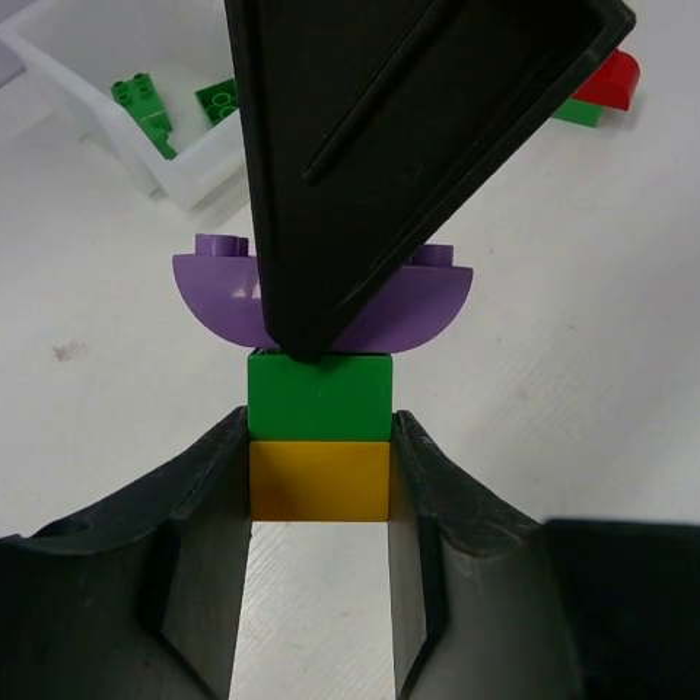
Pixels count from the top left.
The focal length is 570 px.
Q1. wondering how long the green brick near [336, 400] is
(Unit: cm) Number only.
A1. 3.1

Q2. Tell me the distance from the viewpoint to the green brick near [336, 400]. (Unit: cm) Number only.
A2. 12.4

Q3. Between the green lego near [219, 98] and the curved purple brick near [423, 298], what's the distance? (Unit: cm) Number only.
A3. 34.9

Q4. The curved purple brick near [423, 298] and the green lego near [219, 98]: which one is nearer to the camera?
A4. curved purple brick

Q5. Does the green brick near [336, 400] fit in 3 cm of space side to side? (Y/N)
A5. Y.

